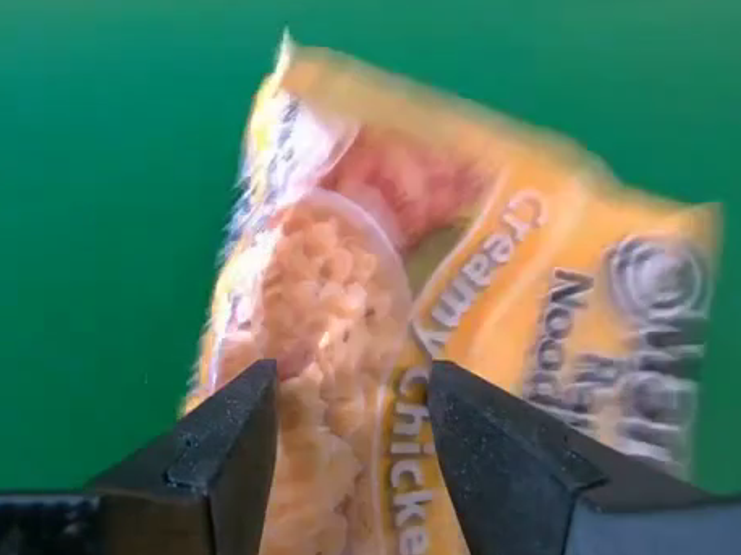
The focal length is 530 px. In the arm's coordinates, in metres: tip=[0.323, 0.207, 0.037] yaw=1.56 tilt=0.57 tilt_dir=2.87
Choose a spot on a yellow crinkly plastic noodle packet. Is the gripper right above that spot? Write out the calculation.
Yellow crinkly plastic noodle packet: at (440, 238)
Where the gripper would land: (351, 383)
Offset right in the picture: about 0.024 m
Offset up in the picture: about 0.034 m
Picture right, in the arm's axes = (cos(yaw), sin(yaw)) = (cos(1.56), sin(1.56)) = (0.011, 1.000)
Picture up, in the arm's axes = (-sin(yaw), cos(yaw)) = (-1.000, 0.011)
Move = offset right * picture right + offset up * picture up = 0.024 * (0.011, 1.000) + 0.034 * (-1.000, 0.011) = (-0.034, 0.024) m
Goal = tip + move = (0.323, 0.207) + (-0.034, 0.024) = (0.289, 0.231) m
Length of the move = sqrt((-0.034)^2 + 0.024^2) = 0.042 m
Lined up (within 0.02 m)? 0.042 >= 0.02, so no
